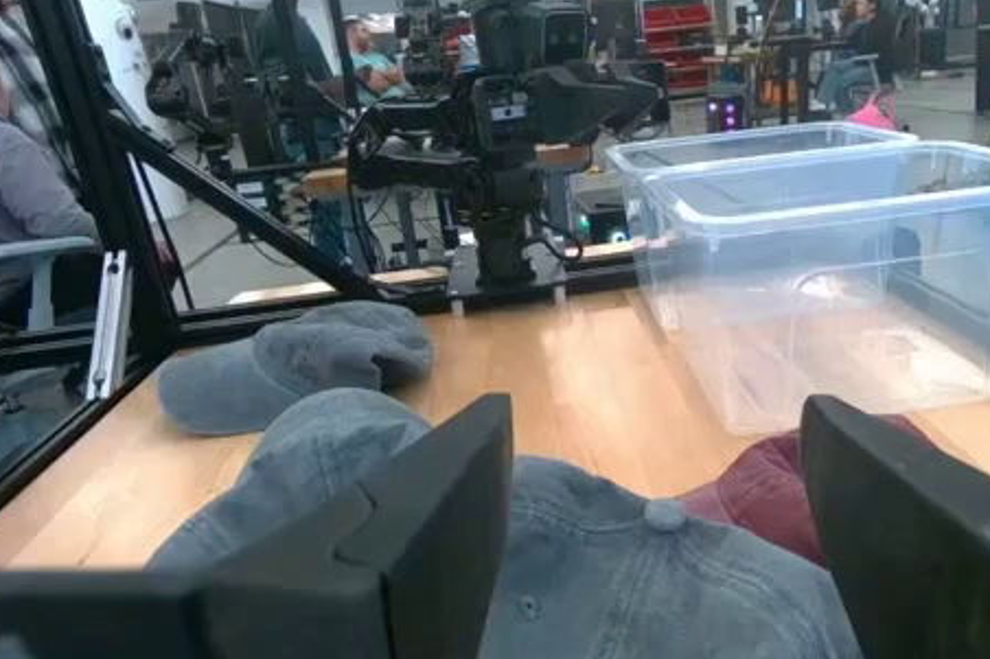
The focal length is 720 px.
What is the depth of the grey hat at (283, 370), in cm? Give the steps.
Physical span ≈ 20.4 cm
Edge pixels: (166, 410), (421, 325)
Apparent span = √((421 − 166)² + (410 − 325)²) = 269 px
Depth = focal length × physical span ÷ apparent span = 720 × 20.4 ÷ 269 = 54.6 cm
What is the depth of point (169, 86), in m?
2.011
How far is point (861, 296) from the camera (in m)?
0.418
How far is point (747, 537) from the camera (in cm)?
26.1
